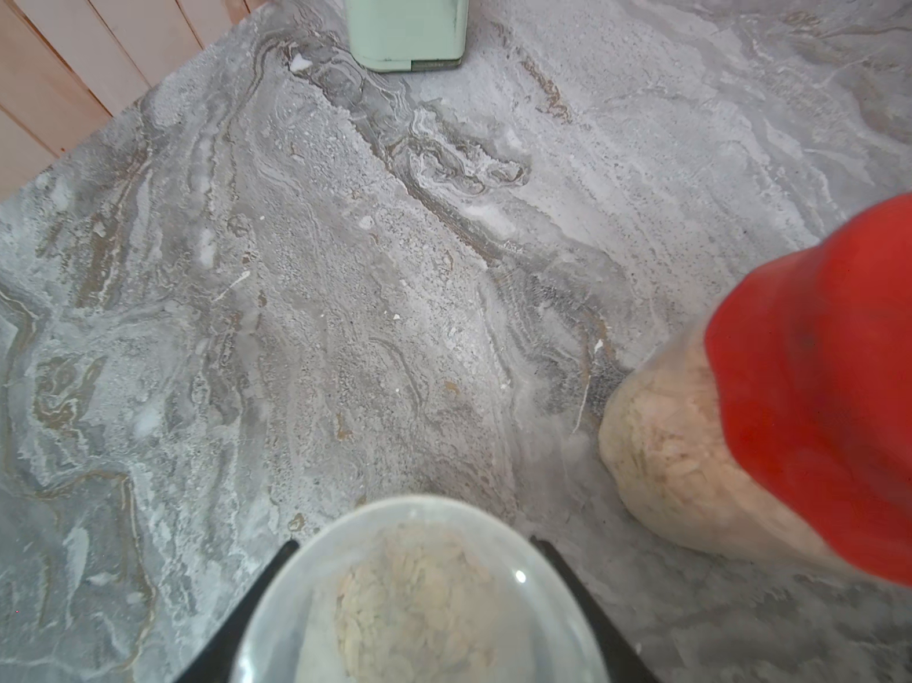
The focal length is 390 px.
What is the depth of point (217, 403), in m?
0.223
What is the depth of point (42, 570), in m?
0.201
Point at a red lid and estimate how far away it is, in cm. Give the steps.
Location: (854, 336)
Edges: (852, 220), (852, 564)
Apparent span = 564 - 220 = 344 px
Physical span ≈ 6.2 cm
Distance = focal length * physical span / apparent span = 390 * 6.2 / 344 = 7.0 cm
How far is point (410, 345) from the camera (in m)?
0.220
